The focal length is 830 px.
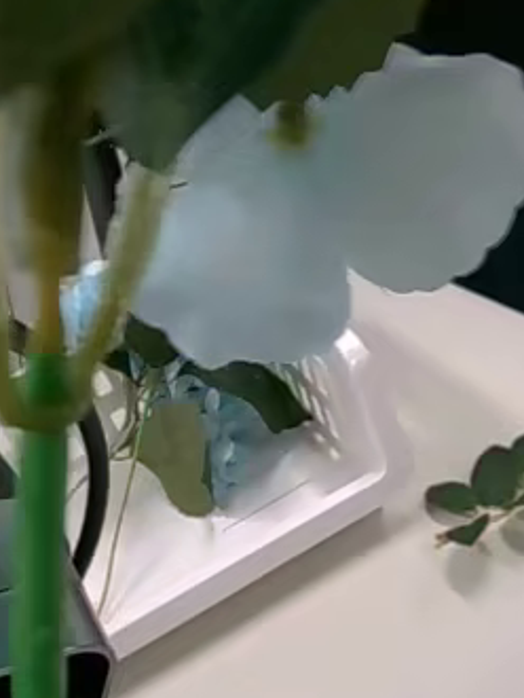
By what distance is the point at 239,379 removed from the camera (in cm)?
62.8

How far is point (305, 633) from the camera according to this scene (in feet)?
1.63

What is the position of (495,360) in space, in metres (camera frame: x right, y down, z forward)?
(0.181, 0.010, 0.660)

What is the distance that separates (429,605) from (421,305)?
0.35 meters

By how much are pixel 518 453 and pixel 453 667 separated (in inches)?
6.50

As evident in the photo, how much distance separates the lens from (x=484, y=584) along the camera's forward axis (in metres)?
0.48

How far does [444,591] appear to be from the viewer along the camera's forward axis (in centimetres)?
48.6

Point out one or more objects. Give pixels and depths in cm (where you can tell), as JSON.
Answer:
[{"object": "blue flower", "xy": [218, 421], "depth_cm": 61.3}, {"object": "stem", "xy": [39, 633]}]

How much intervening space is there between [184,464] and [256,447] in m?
0.08

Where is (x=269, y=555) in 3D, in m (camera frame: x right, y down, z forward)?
(0.005, 0.131, 0.519)

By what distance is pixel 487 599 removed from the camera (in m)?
0.47

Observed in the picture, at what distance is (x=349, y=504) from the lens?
526 mm

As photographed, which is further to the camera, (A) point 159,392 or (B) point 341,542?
(A) point 159,392

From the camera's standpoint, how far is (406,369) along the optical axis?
0.70m

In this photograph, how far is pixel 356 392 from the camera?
1.739ft

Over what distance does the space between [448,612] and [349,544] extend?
3.59 inches
